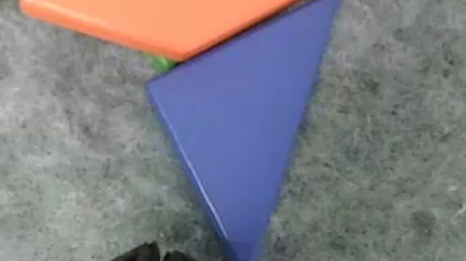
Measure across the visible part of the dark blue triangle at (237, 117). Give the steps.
True span ≈ 3.3 cm
Edge pixels: (147, 88), (296, 136)
Span in pixels = √((296 − 147)² + (136 − 88)²) = 157 px
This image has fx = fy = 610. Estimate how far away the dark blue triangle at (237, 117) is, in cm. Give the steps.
Depth = focal length × true span ÷ span in pixels = 610 × 3.3 ÷ 157 = 12.8 cm
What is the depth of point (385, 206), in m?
0.14
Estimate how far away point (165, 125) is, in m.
0.13
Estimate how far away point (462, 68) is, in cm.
14.8
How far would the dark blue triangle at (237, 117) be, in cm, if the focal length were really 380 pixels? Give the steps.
Depth = focal length × true span ÷ span in pixels = 380 × 3.3 ÷ 157 = 8.0 cm
